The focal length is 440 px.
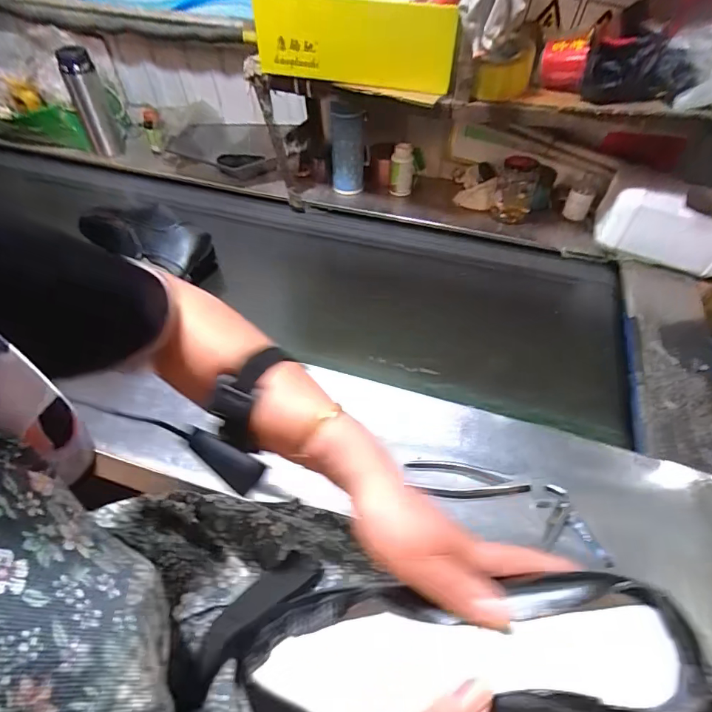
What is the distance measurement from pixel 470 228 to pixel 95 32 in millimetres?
1031

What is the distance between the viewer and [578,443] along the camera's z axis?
22.38 inches

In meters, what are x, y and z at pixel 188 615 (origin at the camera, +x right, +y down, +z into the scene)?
(-0.121, 0.188, 0.317)

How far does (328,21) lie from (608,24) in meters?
0.512

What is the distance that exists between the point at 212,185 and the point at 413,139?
1.650ft

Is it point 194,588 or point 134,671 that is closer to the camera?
point 134,671

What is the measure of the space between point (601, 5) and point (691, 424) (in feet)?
2.547

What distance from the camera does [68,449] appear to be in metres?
0.240

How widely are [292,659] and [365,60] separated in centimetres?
87.7

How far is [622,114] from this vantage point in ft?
2.353

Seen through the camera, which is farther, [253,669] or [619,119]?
[619,119]

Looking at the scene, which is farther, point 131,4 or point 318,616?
point 131,4

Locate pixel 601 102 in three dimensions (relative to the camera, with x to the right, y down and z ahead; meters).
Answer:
(0.402, -0.413, 0.726)

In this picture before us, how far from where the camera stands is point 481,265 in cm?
91.1

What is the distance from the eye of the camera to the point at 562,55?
0.754 m

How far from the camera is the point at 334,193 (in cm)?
106.4

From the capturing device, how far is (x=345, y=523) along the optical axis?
0.436 meters

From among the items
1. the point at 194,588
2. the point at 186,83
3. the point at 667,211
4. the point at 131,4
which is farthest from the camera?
the point at 186,83

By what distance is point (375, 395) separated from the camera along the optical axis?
0.629 meters

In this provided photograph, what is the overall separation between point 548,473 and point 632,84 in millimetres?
674

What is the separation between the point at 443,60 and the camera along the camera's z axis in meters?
0.781

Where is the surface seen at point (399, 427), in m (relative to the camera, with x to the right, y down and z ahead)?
(0.062, 0.102, 0.616)

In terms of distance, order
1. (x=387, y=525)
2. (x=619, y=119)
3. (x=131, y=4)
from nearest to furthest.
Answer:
(x=387, y=525) → (x=619, y=119) → (x=131, y=4)
